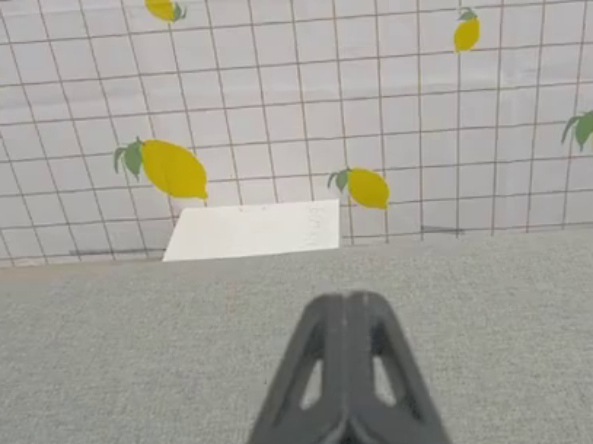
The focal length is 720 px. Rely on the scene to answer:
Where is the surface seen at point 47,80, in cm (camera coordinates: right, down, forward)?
(-31.0, -17.7, 90.7)

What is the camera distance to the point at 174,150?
0.947 metres

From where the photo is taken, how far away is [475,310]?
375mm

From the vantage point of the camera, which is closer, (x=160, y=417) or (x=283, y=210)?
(x=160, y=417)

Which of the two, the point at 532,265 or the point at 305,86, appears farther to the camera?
the point at 305,86

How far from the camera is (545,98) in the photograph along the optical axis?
0.891 meters

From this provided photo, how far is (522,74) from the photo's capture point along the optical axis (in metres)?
0.878

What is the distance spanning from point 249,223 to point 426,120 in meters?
0.265

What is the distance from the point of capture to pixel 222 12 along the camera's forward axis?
0.856 meters

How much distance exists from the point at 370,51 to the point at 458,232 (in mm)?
277

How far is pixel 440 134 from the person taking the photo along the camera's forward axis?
0.921 m

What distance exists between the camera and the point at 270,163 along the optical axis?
0.950m

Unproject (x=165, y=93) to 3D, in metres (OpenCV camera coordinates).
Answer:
(-0.164, -0.162, 0.908)

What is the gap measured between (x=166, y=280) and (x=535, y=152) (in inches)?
24.94

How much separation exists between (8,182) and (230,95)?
0.336 m

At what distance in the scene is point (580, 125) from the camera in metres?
0.906

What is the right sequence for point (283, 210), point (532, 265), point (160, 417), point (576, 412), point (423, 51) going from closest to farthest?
1. point (576, 412)
2. point (160, 417)
3. point (532, 265)
4. point (423, 51)
5. point (283, 210)

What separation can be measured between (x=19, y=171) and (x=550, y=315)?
0.799 meters

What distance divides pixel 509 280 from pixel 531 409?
0.112 m

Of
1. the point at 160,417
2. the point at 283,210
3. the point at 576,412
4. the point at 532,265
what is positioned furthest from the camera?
the point at 283,210

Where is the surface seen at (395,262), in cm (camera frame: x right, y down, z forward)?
(6.1, 2.4, 43.6)

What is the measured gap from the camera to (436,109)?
2.971ft

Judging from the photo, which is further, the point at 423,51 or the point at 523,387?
the point at 423,51
